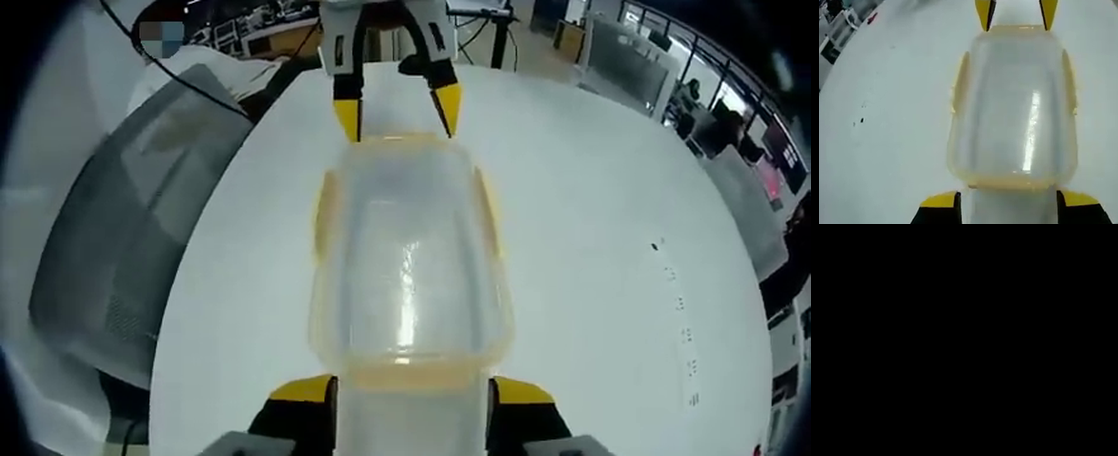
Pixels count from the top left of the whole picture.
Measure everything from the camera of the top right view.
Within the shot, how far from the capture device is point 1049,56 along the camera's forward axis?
9.11 inches

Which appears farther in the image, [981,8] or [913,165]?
[913,165]

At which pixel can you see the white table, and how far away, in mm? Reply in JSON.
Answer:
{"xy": [890, 108], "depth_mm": 293}

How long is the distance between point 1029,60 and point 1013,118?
0.339 feet

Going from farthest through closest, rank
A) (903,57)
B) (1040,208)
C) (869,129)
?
1. (903,57)
2. (869,129)
3. (1040,208)

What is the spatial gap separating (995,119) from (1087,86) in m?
0.144

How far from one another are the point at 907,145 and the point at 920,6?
1.589ft

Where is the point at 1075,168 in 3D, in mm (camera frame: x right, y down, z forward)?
(122, 68, 154)

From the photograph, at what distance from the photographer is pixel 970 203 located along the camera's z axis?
0.179m

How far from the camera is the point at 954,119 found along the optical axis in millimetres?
234

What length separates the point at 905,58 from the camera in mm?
346

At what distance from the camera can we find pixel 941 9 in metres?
0.409

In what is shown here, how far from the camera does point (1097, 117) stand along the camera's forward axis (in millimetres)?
168

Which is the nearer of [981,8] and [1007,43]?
[981,8]

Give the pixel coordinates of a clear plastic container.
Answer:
[1012,108]

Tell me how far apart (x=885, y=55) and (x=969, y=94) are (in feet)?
1.006

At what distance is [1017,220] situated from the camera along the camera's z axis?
15.3 centimetres

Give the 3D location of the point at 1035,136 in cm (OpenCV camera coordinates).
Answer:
(8.1, 3.1, 18.8)

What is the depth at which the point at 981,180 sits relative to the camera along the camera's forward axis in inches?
7.37
